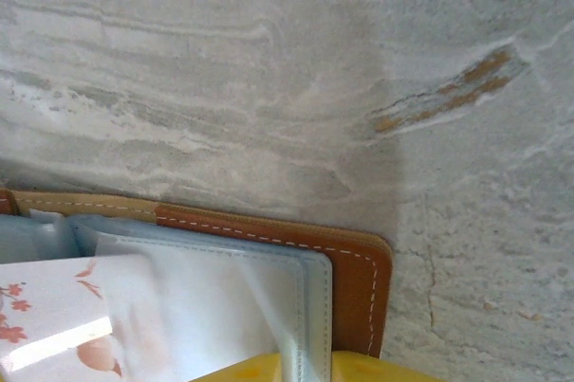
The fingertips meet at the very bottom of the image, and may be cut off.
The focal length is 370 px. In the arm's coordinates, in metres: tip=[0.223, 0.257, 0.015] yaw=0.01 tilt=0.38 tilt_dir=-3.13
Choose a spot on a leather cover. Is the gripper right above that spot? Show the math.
Leather cover: at (359, 255)
Where the gripper would land: (309, 368)
Error right in the picture: about 0.011 m
Error up in the picture: about 0.034 m
Picture right, in the arm's axes = (cos(yaw), sin(yaw)) = (cos(0.01), sin(0.01)) = (1.000, 0.010)
Picture up, in the arm's axes = (-sin(yaw), cos(yaw)) = (-0.010, 1.000)
Move = error right * picture right + error up * picture up = 0.011 * (1.000, 0.010) + 0.034 * (-0.010, 1.000) = (0.011, 0.034) m
Target = tip + move = (0.223, 0.257) + (0.011, 0.034) = (0.234, 0.291) m
Length of the move = sqrt(0.011^2 + 0.034^2) = 0.036 m
Lined up (within 0.02 m)? 0.036 >= 0.02, so no
